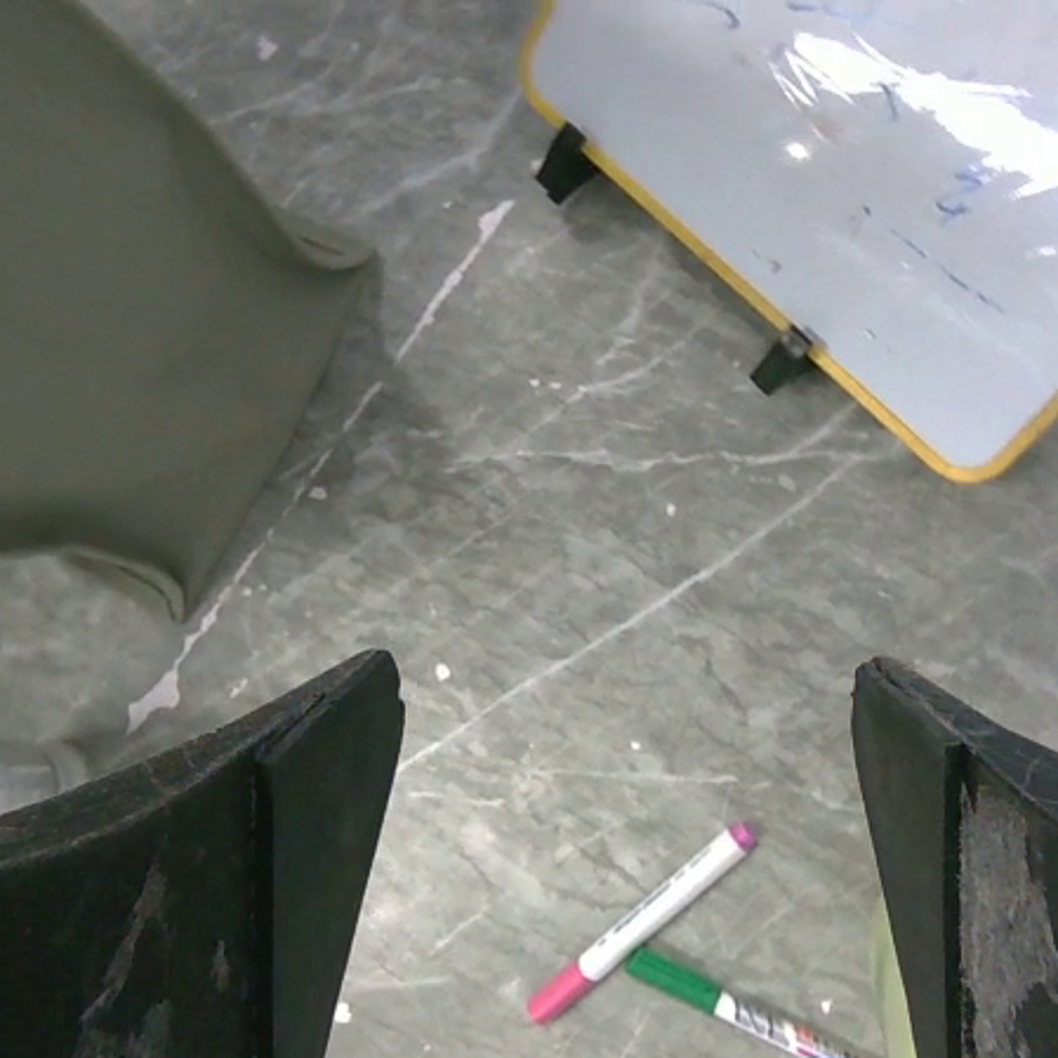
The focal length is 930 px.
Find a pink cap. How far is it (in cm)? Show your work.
Position in the image: (566, 988)
Edge pixels: (530, 1018), (584, 975)
Apparent span = √((584 − 530)² + (1018 − 975)²) = 69 px
Actual span ≈ 3.0 cm
Depth = focal length × actual span / apparent span = 930 × 3.0 / 69 = 40.4 cm
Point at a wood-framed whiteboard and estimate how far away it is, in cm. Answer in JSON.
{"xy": [964, 189], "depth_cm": 35.6}
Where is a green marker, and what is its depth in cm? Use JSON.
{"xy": [651, 967], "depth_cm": 38.9}
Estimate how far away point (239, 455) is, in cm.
43.3
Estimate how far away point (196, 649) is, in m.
0.458
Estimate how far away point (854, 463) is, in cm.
41.9
